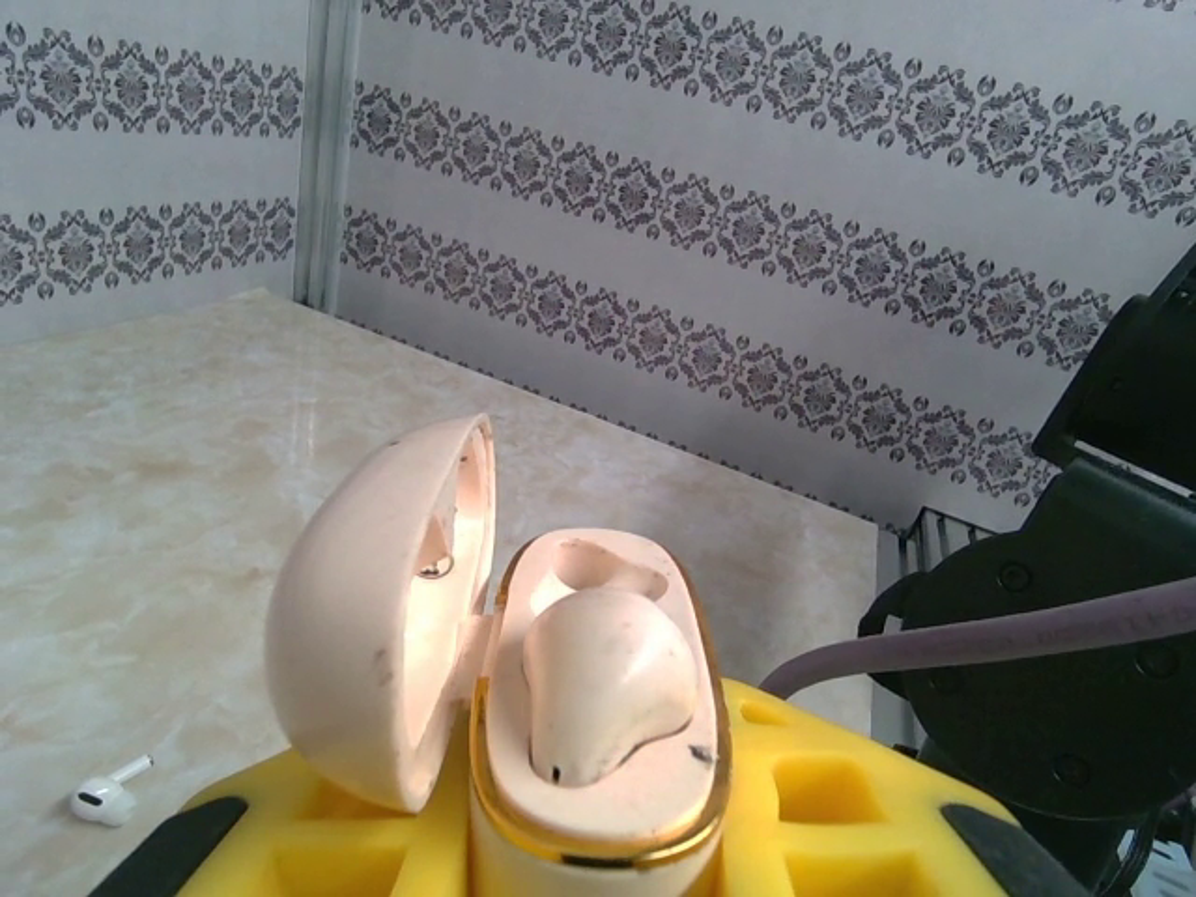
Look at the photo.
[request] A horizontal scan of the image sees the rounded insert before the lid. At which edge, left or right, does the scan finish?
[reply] Left
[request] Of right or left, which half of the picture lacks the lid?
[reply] Right
